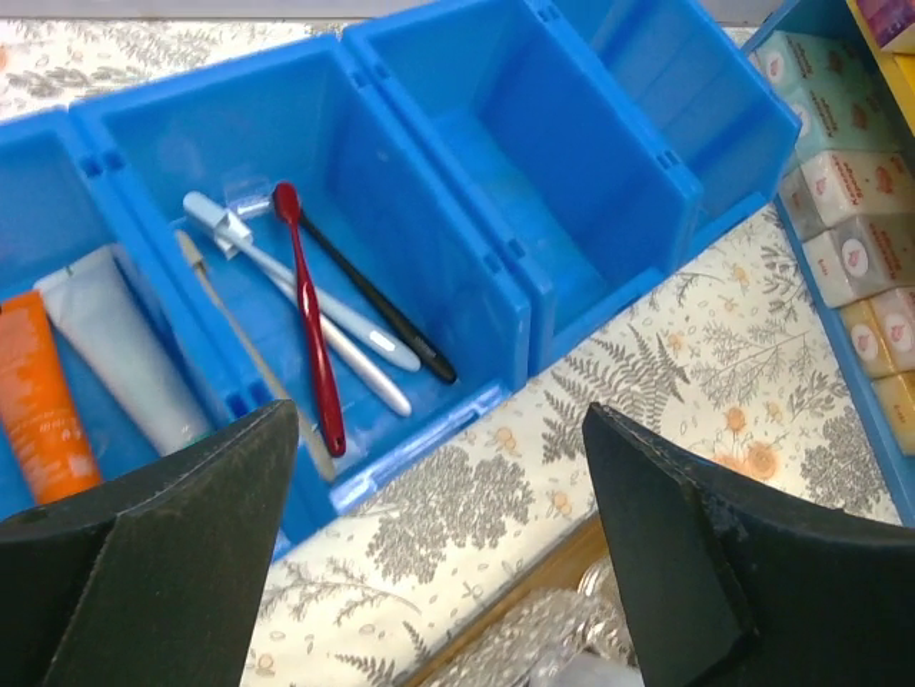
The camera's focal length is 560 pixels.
Along the approach direction, how far is the red toothbrush seen at (288, 206) past the fingertips?
(A) 0.09 m
(B) 0.23 m
(C) 0.06 m
(D) 0.14 m

B

How far must you still advance to be level with the blue bin seen at (569, 179)?
(A) 1.05 m
(B) 0.31 m
(C) 0.57 m

B

Estimate how far the blue bin seen at (569, 179) sits to the left or right of the gripper tips.
(A) 0.10 m left
(B) 0.10 m right

B

Measure the sideways offset of the red toothbrush seen at (288, 206) from the jaws.
(A) 0.10 m left
(B) 0.10 m right

A

How far should you strafe to line up with the dark toothbrush seen at (408, 332)?
(A) 0.03 m left
(B) 0.03 m right

A

For alignment with the orange tube, is a rightward move of the end effector required?
(A) Yes
(B) No

B

Robot self-check: advance 0.09 m in gripper direction; still short of the dark toothbrush seen at (408, 332)?
(A) No
(B) Yes

B

